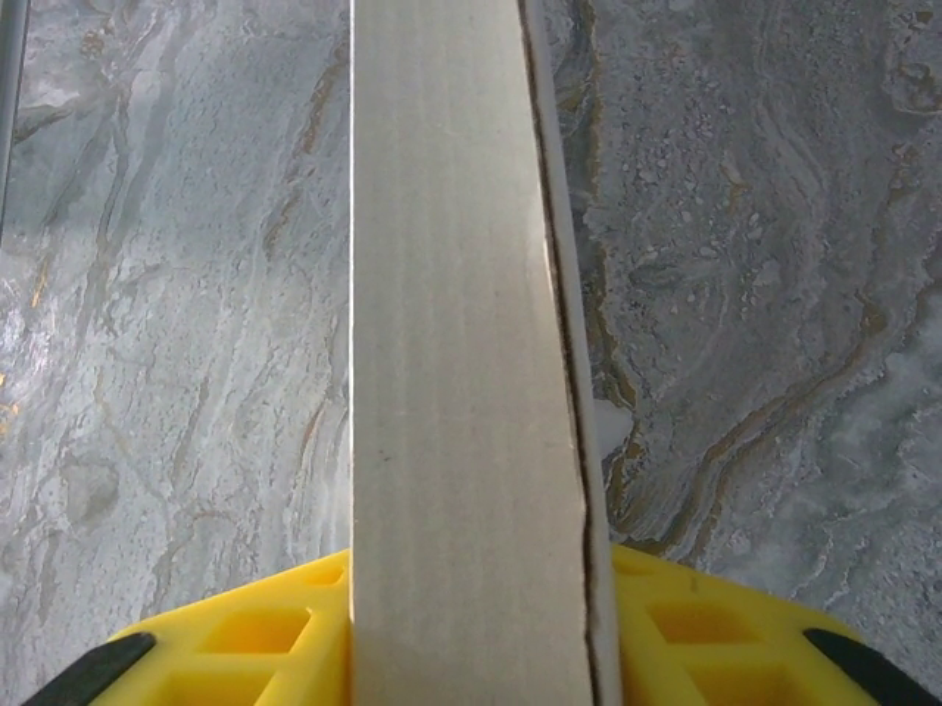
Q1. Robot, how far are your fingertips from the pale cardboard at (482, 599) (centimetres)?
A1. My estimate: 3.0 cm.

